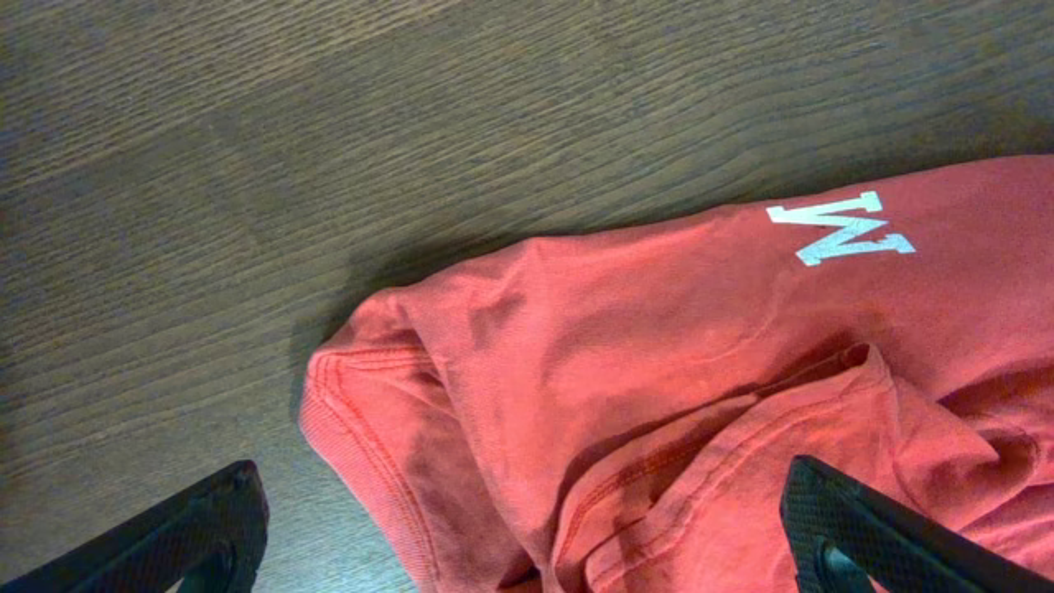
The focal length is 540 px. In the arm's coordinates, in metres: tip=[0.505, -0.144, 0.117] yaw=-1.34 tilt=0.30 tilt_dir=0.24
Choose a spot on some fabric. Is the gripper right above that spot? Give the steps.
Fabric: at (568, 397)
Spot straight below the gripper: (525, 348)
Offset right in the picture: about 0.017 m
Offset up in the picture: about -0.021 m
Picture right, in the arm's axes = (cos(yaw), sin(yaw)) = (cos(-1.34), sin(-1.34)) = (0.229, -0.973)
Picture up, in the arm's axes = (-sin(yaw), cos(yaw)) = (0.973, 0.229)
Move = offset right * picture right + offset up * picture up = 0.017 * (0.229, -0.973) + (-0.021) * (0.973, 0.229) = (-0.017, -0.021) m
Goal = tip + move = (0.505, -0.144) + (-0.017, -0.021) = (0.488, -0.165) m
Length of the move = sqrt((-0.017)^2 + (-0.021)^2) = 0.027 m
Lined up (within 0.02 m)? 0.027 >= 0.02, so no
